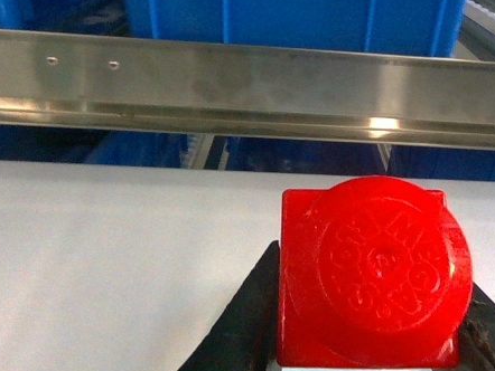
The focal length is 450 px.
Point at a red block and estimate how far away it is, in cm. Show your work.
Location: (375, 260)
Endpoints: (373, 367), (377, 177)
Size in the image = √((377 − 373)² + (367 − 177)²) = 190 px
Real size ≈ 3.0 cm
Depth = focal length × real size / size in the image = 450 × 3.0 / 190 = 7.1 cm
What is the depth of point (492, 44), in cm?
56.1
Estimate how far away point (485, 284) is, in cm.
45.2
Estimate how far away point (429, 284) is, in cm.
6.8
